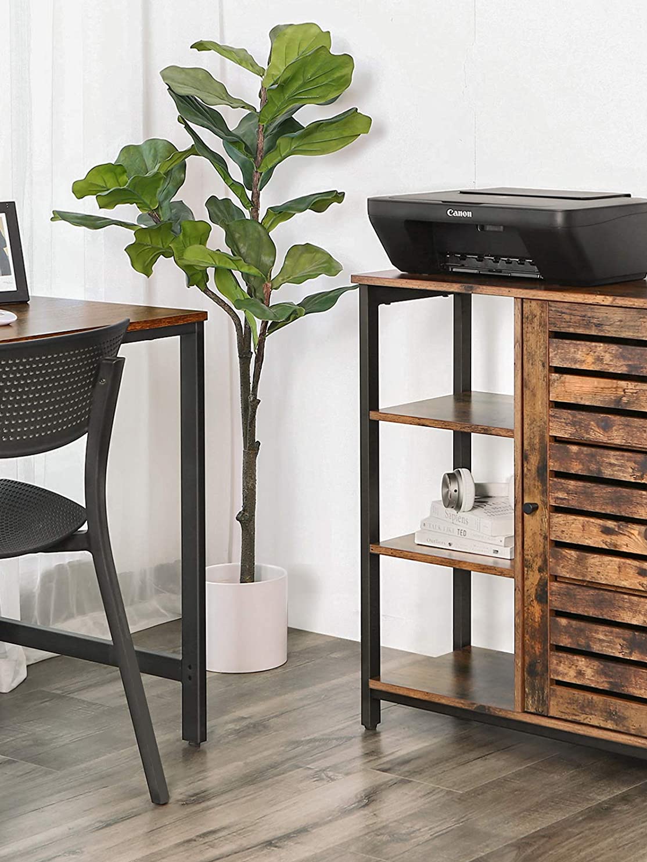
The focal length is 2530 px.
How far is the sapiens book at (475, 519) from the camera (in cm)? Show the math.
Edges: (427, 518), (513, 518)
Real span ~ 19.5 cm
Apparent span = 513 - 427 = 86 px
Distance = focal length * real span / apparent span = 2530 * 19.5 / 86 = 573.7 cm
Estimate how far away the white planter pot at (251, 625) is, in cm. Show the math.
Edges: (236, 563), (236, 673)
Real span ~ 29.0 cm
Apparent span = 673 - 563 = 110 px
Distance = focal length * real span / apparent span = 2530 * 29.0 / 110 = 667.0 cm
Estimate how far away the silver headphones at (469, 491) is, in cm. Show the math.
Edges: (440, 490), (513, 490)
Real span ~ 16.7 cm
Apparent span = 513 - 440 = 73 px
Distance = focal length * real span / apparent span = 2530 * 16.7 / 73 = 578.8 cm
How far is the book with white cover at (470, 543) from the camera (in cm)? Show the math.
Edges: (414, 538), (513, 549)
Real span ~ 22.5 cm
Apparent span = sqrt((513 - 414)**2 + (549 - 538)**2) = 100 px
Distance = focal length * real span / apparent span = 2530 * 22.5 / 100 = 569.2 cm
